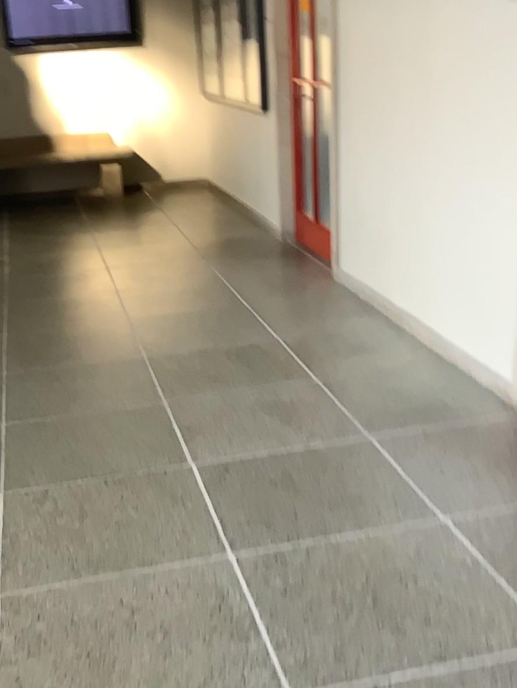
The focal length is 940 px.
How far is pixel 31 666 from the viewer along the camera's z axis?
2.32 metres

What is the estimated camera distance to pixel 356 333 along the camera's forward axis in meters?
4.84

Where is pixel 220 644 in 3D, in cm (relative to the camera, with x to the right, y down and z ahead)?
(-10, 78, 238)

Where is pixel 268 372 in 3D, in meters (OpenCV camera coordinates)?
(0.05, 0.13, 4.33)

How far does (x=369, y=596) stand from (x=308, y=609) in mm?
182

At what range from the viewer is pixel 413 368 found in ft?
14.1

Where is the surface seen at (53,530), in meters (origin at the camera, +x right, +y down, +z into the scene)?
(-0.67, 0.61, 3.00)

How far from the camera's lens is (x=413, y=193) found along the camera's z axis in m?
4.63

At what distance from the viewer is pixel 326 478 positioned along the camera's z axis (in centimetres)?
328

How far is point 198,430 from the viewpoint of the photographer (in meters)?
3.74

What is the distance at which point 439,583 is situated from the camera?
2.61 meters

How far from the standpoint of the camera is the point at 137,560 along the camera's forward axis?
2.80 m

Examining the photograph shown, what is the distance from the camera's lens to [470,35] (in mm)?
3867
